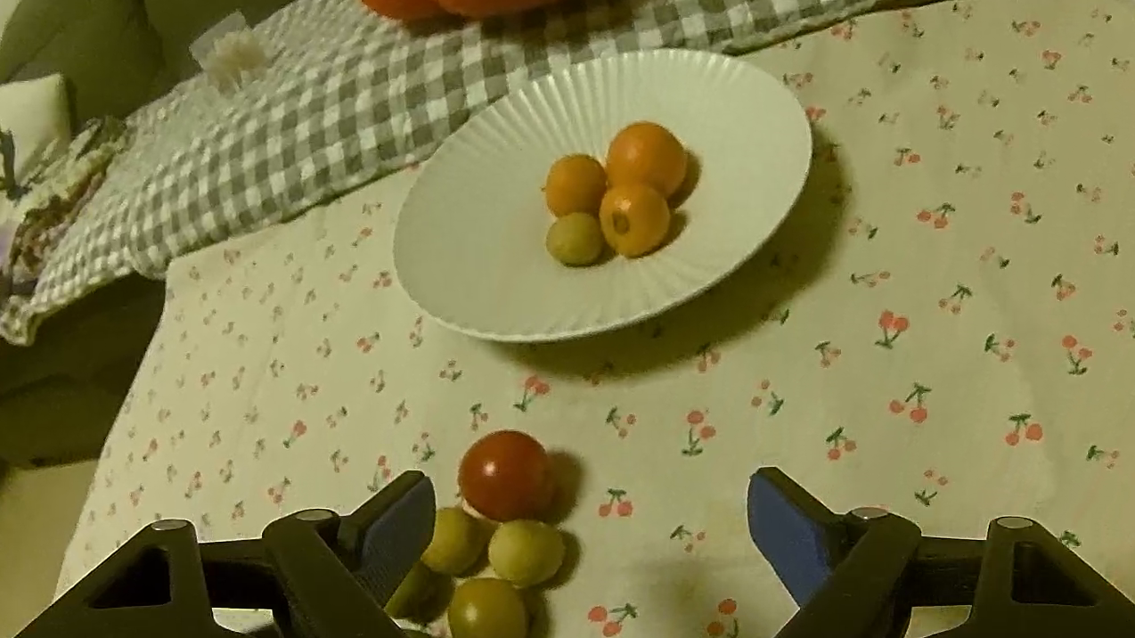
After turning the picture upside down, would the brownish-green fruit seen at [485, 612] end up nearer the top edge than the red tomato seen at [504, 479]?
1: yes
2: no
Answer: 1: yes
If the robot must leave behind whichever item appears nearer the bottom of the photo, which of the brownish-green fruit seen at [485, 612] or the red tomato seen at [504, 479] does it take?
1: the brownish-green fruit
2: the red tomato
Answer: 2: the red tomato
